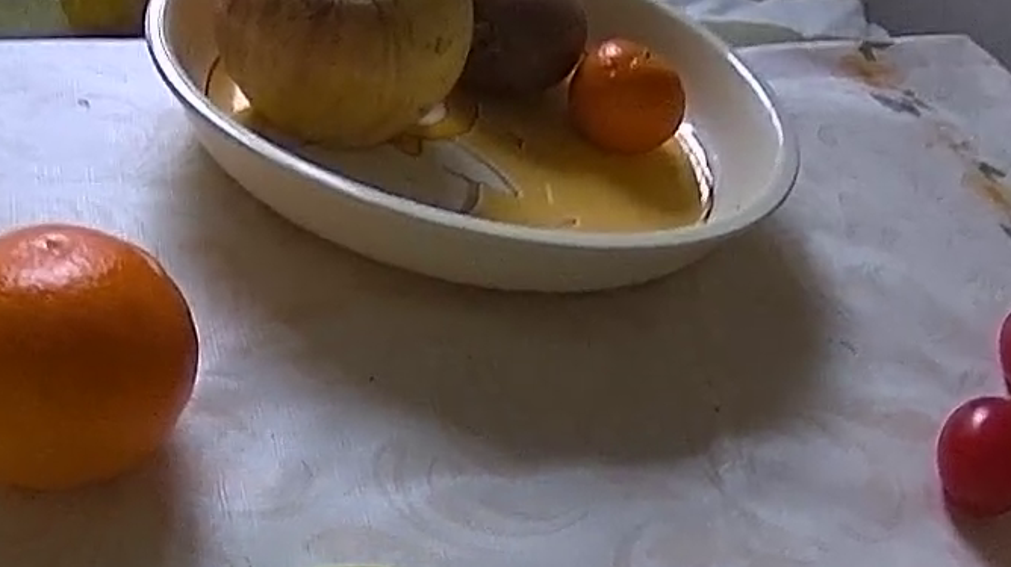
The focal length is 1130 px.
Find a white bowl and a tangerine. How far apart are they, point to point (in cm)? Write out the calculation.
White bowl: pixel (742, 153), depth ≈ 32.6 cm
Tangerine: pixel (53, 343), depth ≈ 20.1 cm
Gap in the image plane ≈ 19.0 cm
Depth gap = 32.6 − 20.1 = 12.5 cm
Total distance = √(gap in the image plane² + depth gap²) = √(19.0² + 12.5²) = 22.7 cm
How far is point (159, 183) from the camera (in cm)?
30.2
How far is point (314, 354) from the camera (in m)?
0.264
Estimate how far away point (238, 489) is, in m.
0.233
